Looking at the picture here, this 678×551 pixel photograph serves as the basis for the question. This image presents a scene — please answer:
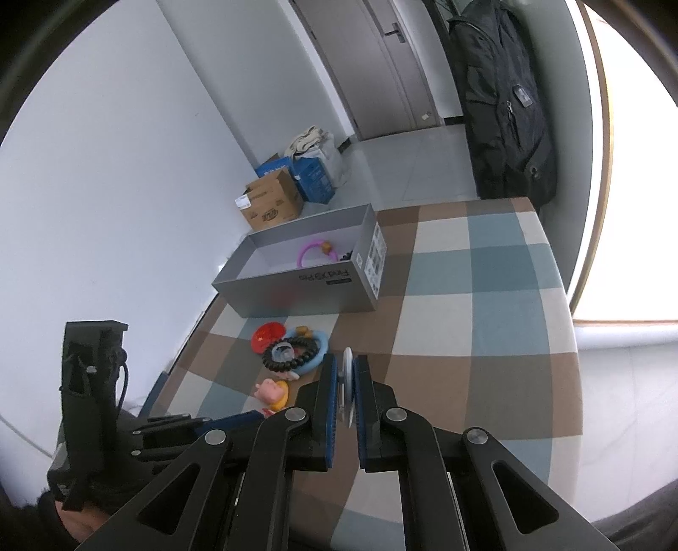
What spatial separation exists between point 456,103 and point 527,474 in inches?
99.51

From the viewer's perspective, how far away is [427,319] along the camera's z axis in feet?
0.695

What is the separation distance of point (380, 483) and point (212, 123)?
4.847 feet

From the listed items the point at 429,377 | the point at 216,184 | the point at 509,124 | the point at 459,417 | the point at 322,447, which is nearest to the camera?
the point at 322,447

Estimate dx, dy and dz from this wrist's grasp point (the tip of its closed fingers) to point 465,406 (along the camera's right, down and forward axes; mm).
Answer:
(78, 38, 21)

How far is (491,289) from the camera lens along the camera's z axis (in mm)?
203

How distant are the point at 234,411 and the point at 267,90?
6.113 feet

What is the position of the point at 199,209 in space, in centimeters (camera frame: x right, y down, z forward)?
(-67.2, -38.9, 101.3)

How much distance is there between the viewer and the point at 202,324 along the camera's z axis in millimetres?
339

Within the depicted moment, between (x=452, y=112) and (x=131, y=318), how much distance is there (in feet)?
8.683

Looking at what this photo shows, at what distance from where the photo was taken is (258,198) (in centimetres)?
110.2

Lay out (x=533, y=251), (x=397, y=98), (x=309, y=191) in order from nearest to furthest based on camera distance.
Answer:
(x=533, y=251) → (x=309, y=191) → (x=397, y=98)

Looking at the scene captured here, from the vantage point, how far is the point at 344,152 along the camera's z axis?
2.160 meters

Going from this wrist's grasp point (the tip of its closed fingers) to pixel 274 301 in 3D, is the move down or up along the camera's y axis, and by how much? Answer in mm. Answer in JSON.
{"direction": "up", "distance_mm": 29}

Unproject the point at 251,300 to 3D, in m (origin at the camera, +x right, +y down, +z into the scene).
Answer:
(-0.106, 0.007, 0.277)

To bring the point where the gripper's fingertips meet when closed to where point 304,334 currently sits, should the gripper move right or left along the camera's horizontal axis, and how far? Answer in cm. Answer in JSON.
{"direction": "left", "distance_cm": 4.2}

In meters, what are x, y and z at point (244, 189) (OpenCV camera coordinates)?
(-0.538, -0.556, 1.223)

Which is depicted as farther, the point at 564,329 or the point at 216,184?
the point at 216,184

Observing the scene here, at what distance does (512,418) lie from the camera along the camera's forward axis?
0.423 ft

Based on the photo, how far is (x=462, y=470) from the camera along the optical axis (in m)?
0.057

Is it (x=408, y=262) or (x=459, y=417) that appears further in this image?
(x=408, y=262)

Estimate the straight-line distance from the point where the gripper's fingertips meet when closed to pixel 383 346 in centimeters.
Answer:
8.8

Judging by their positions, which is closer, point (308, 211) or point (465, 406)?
point (465, 406)

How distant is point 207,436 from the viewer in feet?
0.203

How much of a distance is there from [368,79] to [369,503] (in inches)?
103.27

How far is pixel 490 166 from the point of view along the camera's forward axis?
0.386 m

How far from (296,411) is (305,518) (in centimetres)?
12.7
